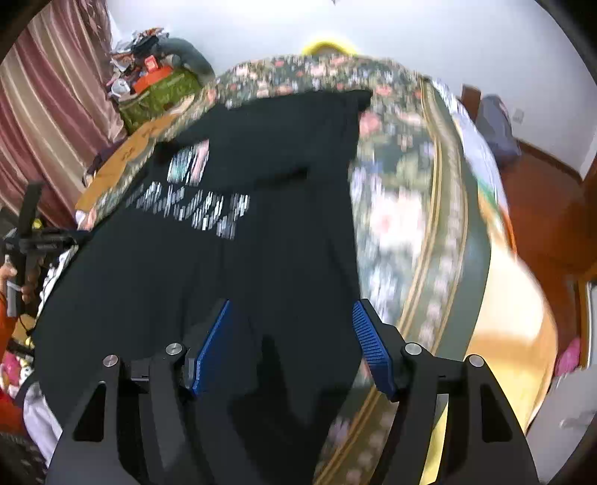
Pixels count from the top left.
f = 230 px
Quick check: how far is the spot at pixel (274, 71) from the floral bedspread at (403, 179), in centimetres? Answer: I'd say 60.3 cm.
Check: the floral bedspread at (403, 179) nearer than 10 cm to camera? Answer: no
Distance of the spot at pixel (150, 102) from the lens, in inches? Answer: It's 43.5 in away.
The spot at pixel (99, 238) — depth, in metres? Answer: I'd say 0.217 m.
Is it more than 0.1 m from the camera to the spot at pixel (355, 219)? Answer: yes
